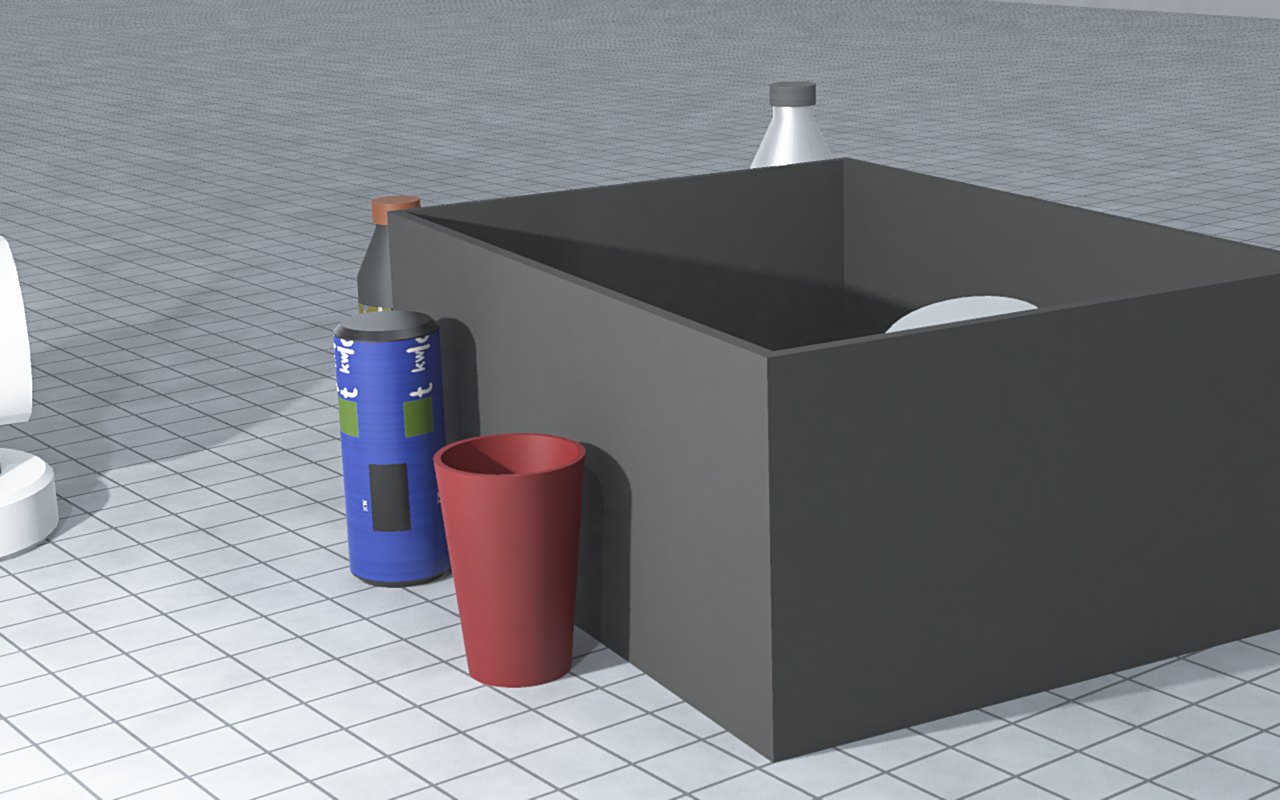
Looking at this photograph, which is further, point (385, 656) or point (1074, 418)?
point (385, 656)

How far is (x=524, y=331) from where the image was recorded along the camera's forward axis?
101.6 cm

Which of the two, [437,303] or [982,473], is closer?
[982,473]

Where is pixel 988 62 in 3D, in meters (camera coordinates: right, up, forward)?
(0.537, 0.520, 3.256)

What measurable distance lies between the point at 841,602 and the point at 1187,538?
183 millimetres

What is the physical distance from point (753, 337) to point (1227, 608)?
396 mm

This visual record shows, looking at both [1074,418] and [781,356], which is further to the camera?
[1074,418]

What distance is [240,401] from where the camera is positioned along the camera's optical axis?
143.7 centimetres

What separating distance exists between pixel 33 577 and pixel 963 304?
0.501 metres

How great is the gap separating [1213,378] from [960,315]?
129 mm

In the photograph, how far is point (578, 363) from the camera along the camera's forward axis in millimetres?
967

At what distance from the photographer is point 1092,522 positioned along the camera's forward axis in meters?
0.912

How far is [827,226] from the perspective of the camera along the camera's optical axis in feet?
4.219

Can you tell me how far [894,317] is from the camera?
4.125 ft

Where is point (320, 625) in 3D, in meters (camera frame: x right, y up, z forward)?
(-0.155, -0.109, 1.025)

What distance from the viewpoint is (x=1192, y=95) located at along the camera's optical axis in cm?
280.9

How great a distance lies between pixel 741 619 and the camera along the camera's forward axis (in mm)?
865

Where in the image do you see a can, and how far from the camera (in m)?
[392,446], 1.049 m
